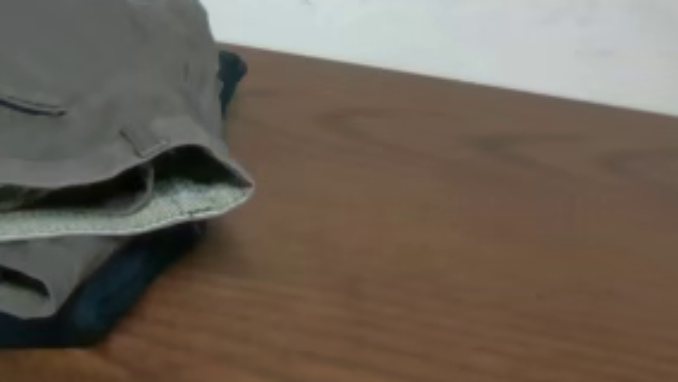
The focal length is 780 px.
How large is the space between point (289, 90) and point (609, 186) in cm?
23.1

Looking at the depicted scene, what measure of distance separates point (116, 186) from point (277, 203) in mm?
151

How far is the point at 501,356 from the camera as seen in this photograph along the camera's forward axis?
37.0cm

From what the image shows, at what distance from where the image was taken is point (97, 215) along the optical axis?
29.2 centimetres

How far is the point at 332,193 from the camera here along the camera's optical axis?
1.504 ft

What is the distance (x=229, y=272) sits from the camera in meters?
0.381

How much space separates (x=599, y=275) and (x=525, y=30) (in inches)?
9.57

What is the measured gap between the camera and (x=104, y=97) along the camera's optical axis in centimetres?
36.0

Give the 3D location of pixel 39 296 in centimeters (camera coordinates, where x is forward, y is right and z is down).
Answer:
(28.6, -11.1, 3.9)

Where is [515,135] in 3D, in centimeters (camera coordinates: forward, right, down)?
(57.2, 12.8, -4.1)

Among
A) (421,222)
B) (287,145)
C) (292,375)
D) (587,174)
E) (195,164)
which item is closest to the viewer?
(195,164)

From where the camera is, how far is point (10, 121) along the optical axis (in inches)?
13.24

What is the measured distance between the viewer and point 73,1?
424mm

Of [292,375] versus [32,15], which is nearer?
[292,375]

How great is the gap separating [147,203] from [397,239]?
0.564 feet

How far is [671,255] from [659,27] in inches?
8.86

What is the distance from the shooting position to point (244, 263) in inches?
15.31

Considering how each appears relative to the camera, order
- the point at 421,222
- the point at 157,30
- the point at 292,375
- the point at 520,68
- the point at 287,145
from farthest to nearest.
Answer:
the point at 520,68 → the point at 287,145 → the point at 421,222 → the point at 157,30 → the point at 292,375

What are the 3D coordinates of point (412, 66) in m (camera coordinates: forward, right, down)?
(0.629, 0.058, -0.101)

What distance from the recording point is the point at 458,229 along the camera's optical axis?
17.83 inches

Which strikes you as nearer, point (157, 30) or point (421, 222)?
point (157, 30)

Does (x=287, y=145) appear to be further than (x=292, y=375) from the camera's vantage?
Yes
